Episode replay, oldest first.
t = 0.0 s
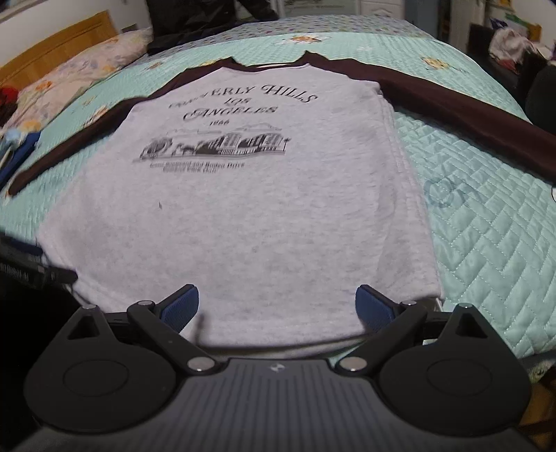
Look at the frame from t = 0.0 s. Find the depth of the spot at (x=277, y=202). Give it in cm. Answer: The range from the camera to the spot at (x=277, y=202) is 20.3 centimeters.
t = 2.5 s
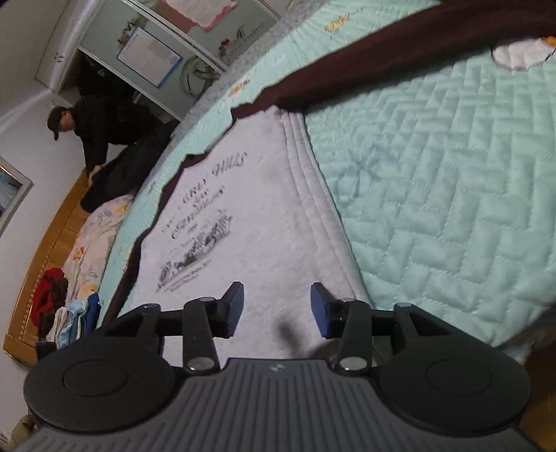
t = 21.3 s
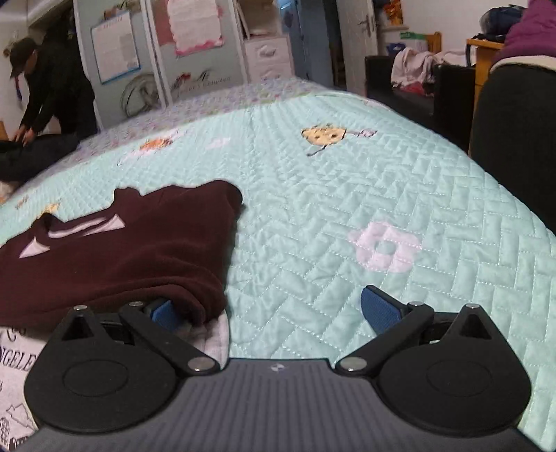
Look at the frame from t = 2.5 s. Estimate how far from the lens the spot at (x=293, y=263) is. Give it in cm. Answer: The spot at (x=293, y=263) lies at roughly 18.6 centimeters from the camera.
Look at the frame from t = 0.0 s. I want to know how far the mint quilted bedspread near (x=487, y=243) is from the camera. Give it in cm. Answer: In camera coordinates, the mint quilted bedspread near (x=487, y=243) has a depth of 14.6 centimeters.
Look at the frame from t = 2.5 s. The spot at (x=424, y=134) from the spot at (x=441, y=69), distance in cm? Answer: The distance of the spot at (x=424, y=134) from the spot at (x=441, y=69) is about 8.8 centimeters.
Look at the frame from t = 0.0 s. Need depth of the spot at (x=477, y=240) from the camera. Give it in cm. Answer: Relative to the camera, the spot at (x=477, y=240) sits at a depth of 15.0 centimeters.
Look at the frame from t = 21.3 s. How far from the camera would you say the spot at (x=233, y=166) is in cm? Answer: The spot at (x=233, y=166) is at a depth of 32.7 centimeters.
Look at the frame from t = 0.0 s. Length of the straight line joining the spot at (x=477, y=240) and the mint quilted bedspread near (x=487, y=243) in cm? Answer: As the crow flies, the spot at (x=477, y=240) to the mint quilted bedspread near (x=487, y=243) is 0.9 centimeters.
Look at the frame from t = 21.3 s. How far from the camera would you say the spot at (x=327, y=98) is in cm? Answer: The spot at (x=327, y=98) has a depth from the camera of 58.1 centimeters.
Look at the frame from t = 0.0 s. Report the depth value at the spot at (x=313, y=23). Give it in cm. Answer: The depth of the spot at (x=313, y=23) is 92.5 centimeters.
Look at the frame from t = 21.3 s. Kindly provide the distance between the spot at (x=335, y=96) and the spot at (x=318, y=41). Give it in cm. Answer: The spot at (x=335, y=96) and the spot at (x=318, y=41) are 385.2 centimeters apart.
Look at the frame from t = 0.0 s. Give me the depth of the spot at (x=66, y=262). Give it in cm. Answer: The range from the camera to the spot at (x=66, y=262) is 20.2 centimeters.
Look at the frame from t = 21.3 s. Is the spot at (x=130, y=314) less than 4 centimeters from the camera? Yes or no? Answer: No
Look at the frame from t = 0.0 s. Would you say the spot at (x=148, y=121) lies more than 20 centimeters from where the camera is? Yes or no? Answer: Yes
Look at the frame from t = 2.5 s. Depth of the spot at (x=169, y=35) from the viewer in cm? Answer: Measured from the camera, the spot at (x=169, y=35) is 179.7 centimeters away.
